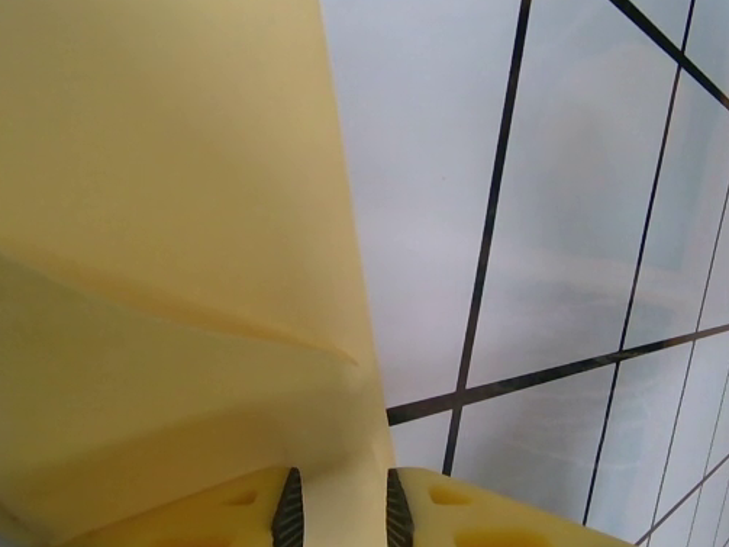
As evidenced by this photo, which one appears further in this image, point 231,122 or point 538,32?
point 538,32

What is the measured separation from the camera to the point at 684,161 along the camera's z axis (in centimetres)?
21.4

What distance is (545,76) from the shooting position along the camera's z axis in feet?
0.43

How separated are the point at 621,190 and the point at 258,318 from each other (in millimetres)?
135

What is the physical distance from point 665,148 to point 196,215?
178 mm

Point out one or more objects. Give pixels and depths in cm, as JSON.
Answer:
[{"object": "white grid table", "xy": [599, 222], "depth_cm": 16.7}, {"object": "folded yellow paper", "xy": [121, 266], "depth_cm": 6.6}]

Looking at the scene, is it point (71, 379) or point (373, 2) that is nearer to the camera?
point (71, 379)

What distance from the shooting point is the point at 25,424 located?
61 millimetres

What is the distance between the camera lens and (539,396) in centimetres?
16.1

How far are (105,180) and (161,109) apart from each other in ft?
0.04

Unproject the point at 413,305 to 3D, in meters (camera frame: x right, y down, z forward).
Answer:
(0.009, 0.006, 0.110)

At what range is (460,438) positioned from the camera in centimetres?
13.3

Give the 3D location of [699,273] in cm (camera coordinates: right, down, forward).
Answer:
(14.8, 0.0, 25.9)

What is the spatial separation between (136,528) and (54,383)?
2.1 cm

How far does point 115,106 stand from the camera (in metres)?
0.06

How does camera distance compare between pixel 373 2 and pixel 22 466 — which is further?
pixel 373 2

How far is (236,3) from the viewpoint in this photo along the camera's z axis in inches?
2.81

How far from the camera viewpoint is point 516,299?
140 millimetres
